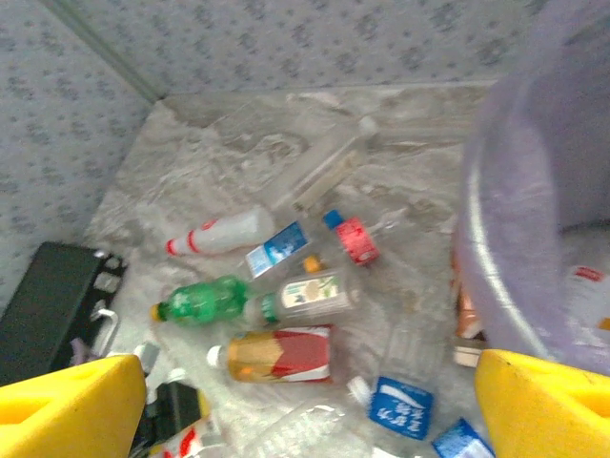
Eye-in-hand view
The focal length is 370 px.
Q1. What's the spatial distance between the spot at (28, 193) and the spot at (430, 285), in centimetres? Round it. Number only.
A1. 79

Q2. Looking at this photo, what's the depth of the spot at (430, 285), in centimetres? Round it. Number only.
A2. 46

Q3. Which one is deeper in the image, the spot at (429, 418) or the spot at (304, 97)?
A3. spot at (304, 97)

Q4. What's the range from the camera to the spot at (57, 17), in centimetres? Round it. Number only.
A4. 75

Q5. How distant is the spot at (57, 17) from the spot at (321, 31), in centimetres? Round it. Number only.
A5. 56

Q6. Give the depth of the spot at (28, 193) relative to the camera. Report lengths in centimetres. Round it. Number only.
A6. 75

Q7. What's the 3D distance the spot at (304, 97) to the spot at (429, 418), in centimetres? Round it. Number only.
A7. 56

